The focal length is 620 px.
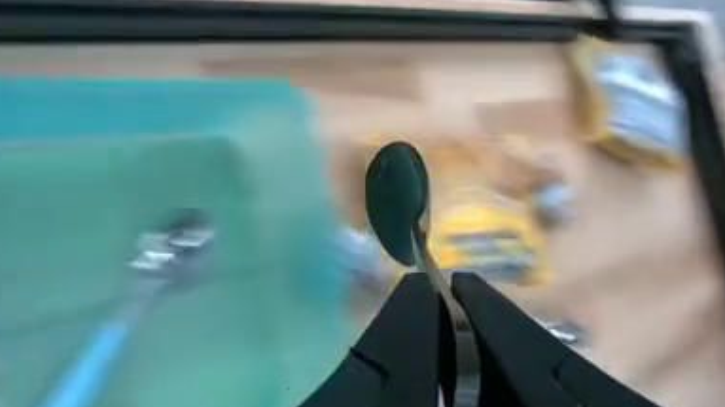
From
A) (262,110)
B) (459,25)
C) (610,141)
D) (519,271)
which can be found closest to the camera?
(262,110)

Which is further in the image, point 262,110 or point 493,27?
point 493,27

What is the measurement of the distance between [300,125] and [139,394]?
0.595 ft

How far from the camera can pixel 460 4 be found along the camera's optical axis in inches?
19.31

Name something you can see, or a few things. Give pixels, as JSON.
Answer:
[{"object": "dark spoon", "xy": [396, 195]}]

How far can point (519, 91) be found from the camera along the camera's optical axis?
1.741 ft

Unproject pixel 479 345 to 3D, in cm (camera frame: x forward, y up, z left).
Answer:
(7.9, -1.8, -1.5)

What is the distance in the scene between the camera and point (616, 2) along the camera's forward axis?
601 millimetres

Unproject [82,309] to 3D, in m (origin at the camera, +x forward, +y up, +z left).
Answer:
(0.304, -0.051, 0.136)

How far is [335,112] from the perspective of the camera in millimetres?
413

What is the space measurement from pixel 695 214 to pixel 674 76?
16.3 cm

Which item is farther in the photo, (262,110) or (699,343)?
(699,343)

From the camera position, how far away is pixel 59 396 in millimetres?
291

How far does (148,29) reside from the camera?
340 mm

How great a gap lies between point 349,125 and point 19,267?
213 millimetres

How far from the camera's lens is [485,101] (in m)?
0.503

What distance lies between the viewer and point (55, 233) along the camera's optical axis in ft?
0.995

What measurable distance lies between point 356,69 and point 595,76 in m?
0.265
